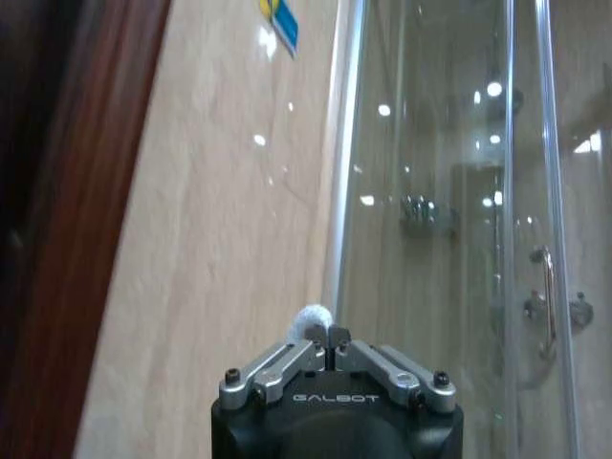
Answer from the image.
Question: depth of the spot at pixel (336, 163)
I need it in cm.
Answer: ~78.4 cm.

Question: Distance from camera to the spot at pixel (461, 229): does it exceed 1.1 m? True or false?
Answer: False.

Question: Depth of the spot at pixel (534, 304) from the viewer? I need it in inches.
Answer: ~21.9 in.

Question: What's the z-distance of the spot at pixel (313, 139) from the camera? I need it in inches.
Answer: ~27.1 in.

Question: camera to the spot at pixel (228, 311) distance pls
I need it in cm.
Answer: ~47.1 cm.

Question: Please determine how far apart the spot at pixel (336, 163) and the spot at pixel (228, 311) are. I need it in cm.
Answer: ~42.7 cm.

